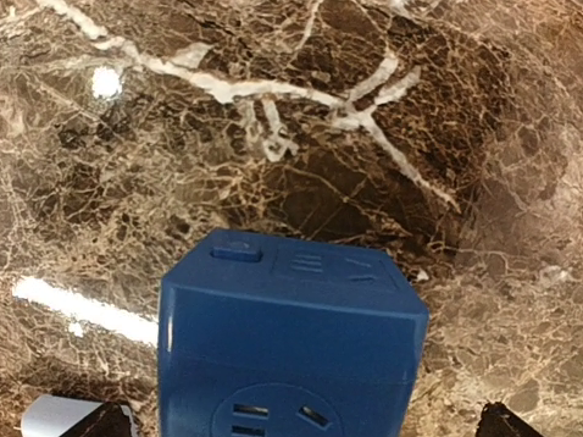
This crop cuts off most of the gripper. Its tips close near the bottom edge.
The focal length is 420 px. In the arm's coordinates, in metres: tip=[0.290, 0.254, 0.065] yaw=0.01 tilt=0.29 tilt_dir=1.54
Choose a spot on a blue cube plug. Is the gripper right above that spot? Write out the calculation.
Blue cube plug: at (292, 347)
Going straight down, the gripper lands at: (304, 433)
Offset right in the picture: about -0.002 m
Offset up in the picture: about 0.027 m
Picture right, in the arm's axes = (cos(yaw), sin(yaw)) = (cos(0.01), sin(0.01)) = (1.000, 0.010)
Picture up, in the arm's axes = (-sin(yaw), cos(yaw)) = (-0.010, 1.000)
Move = offset right * picture right + offset up * picture up = -0.002 * (1.000, 0.010) + 0.027 * (-0.010, 1.000) = (-0.002, 0.027) m
New position = tip + move = (0.290, 0.254) + (-0.002, 0.027) = (0.288, 0.281) m
Length of the move = sqrt((-0.002)^2 + 0.027^2) = 0.027 m
Lined up (within 0.02 m)? 0.027 >= 0.02, so no
